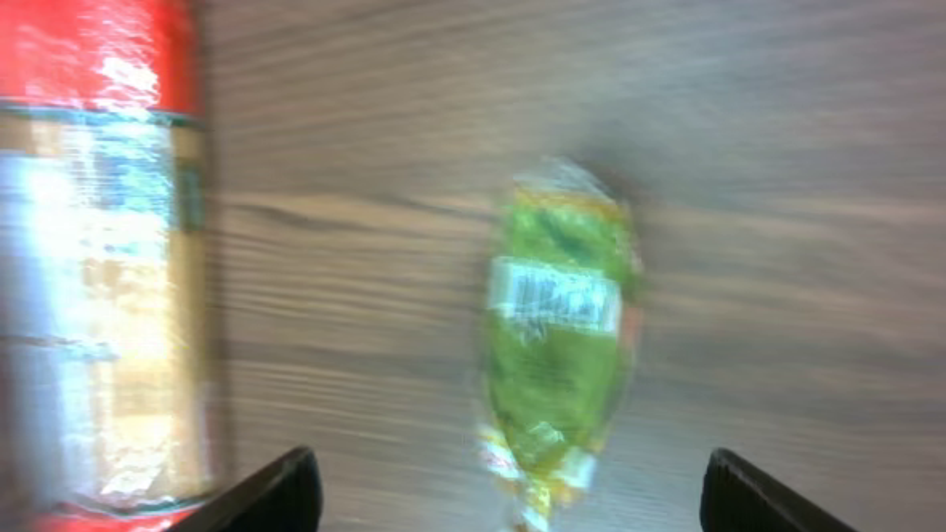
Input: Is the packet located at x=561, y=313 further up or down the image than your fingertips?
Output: up
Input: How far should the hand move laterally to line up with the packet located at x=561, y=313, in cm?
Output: 1.8 to the right
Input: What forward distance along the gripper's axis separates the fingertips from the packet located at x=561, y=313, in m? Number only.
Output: 0.087
